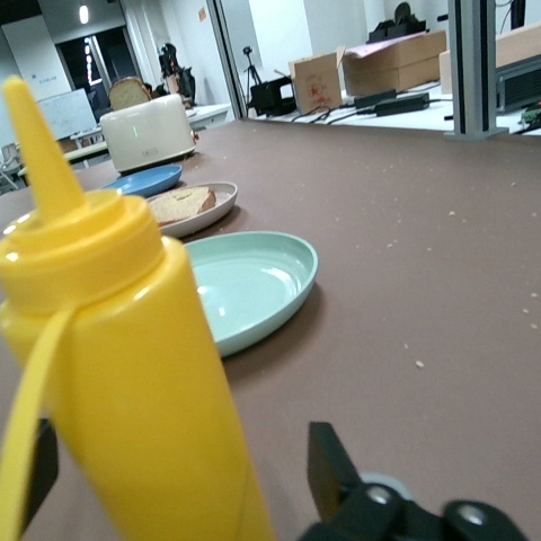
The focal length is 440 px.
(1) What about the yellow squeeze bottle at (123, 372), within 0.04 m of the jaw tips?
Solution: nope
